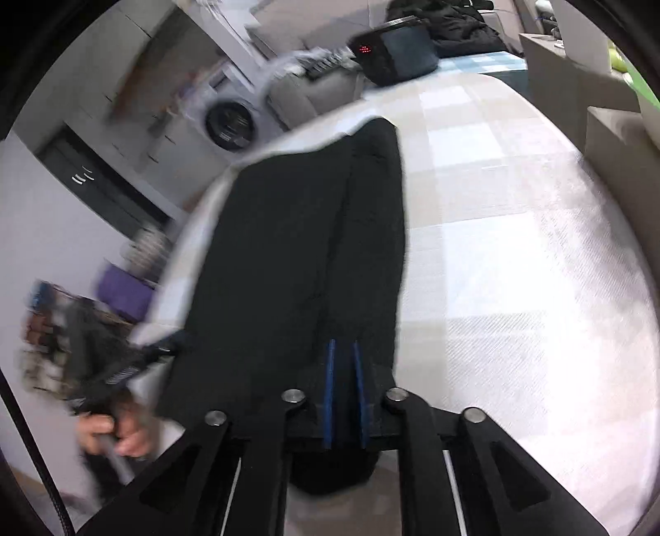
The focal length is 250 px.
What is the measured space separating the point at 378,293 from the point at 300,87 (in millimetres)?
1511

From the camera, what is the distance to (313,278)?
0.19 m

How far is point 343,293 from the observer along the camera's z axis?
17.3cm

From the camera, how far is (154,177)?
206.9 cm

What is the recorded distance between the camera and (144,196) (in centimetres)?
209.7

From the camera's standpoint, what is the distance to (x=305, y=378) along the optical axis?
9.2 centimetres

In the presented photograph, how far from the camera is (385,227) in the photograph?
189 mm

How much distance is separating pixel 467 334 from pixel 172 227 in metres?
3.19

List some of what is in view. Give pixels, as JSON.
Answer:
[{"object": "garment", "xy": [288, 247]}]

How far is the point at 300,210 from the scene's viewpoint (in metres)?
0.25

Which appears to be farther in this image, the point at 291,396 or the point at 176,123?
the point at 176,123

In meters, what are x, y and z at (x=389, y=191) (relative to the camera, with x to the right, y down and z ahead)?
(0.043, -0.081, 0.207)

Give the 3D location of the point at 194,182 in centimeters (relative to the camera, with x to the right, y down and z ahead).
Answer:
(-151.7, -107.4, 217.1)

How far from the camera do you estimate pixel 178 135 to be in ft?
5.41

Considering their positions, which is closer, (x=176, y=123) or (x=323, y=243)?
(x=323, y=243)

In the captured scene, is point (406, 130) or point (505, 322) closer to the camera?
point (505, 322)

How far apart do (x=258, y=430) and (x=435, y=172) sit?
0.23 m

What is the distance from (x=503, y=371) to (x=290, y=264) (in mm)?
178
